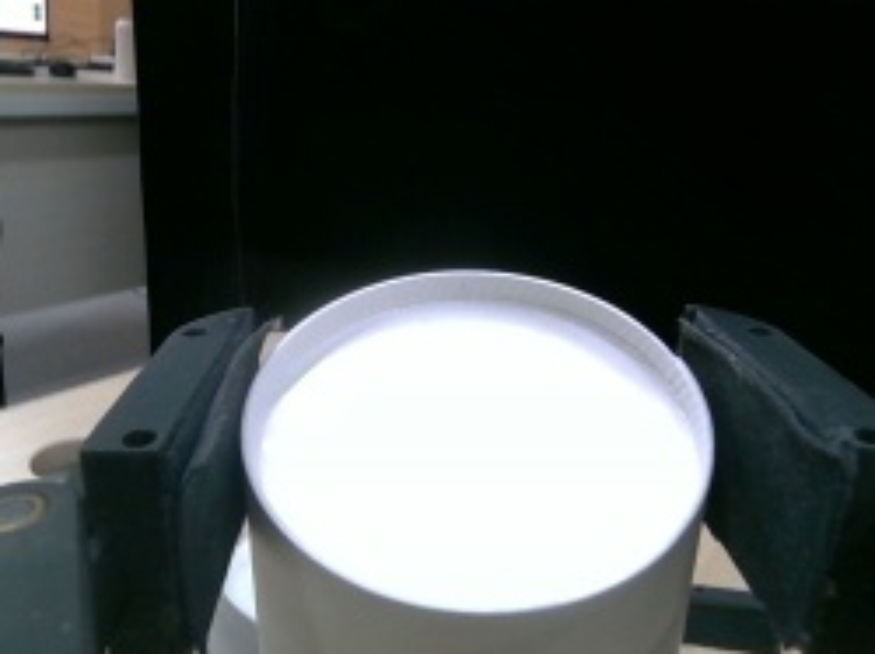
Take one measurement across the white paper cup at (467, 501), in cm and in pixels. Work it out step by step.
True size ≈ 4.8 cm
Edges: (250, 501), (701, 501)
Size in pixels = 701 − 250 = 451 px
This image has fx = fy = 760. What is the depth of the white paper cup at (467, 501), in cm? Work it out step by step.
Distance = focal length × true size ÷ size in pixels = 760 × 4.8 ÷ 451 = 8.1 cm
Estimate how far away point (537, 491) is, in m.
0.083
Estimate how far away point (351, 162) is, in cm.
138.4
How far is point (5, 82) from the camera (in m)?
1.449
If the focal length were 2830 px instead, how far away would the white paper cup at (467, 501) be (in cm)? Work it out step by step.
Distance = focal length × true size ÷ size in pixels = 2830 × 4.8 ÷ 451 = 30.1 cm
